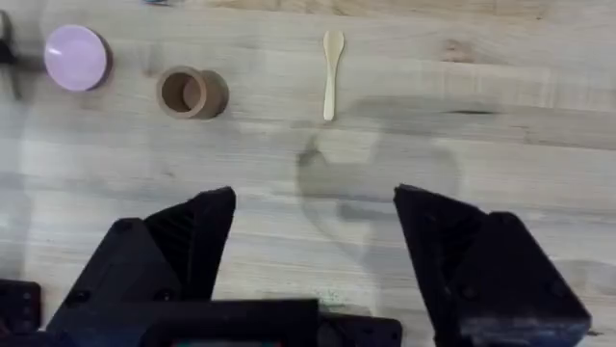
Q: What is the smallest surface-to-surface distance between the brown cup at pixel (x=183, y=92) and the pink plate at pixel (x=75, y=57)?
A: 94 millimeters
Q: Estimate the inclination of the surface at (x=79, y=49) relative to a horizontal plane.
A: 7 degrees
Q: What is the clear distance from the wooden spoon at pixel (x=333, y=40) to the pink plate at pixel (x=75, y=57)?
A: 269 millimeters
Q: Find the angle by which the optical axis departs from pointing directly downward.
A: 9 degrees
